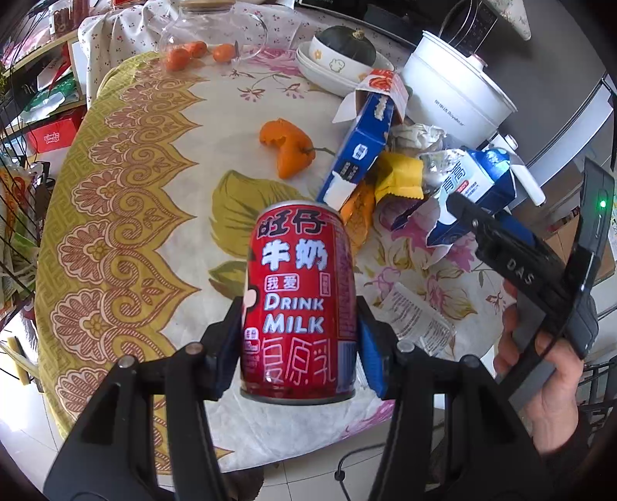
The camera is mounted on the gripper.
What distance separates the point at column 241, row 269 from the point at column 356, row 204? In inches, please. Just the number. 4.3
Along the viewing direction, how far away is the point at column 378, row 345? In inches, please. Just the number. 3.1
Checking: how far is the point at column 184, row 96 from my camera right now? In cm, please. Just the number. 24.1
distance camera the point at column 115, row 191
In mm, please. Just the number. 164
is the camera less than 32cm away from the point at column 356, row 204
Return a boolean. true
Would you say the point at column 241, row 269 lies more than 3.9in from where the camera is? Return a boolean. true
